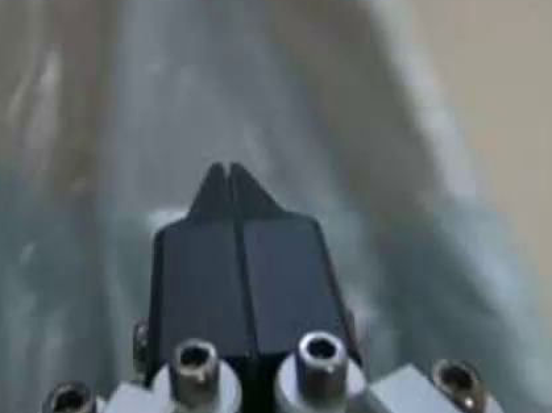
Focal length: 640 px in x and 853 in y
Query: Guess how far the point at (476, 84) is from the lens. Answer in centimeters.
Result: 41.6 centimeters
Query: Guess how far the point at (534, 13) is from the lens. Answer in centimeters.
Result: 38.8 centimeters
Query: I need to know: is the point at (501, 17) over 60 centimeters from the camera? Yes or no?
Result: no
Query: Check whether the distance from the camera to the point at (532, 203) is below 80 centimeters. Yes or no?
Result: yes
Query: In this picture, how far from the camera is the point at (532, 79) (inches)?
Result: 15.5 inches
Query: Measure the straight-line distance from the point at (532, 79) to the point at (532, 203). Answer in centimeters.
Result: 5.5 centimeters
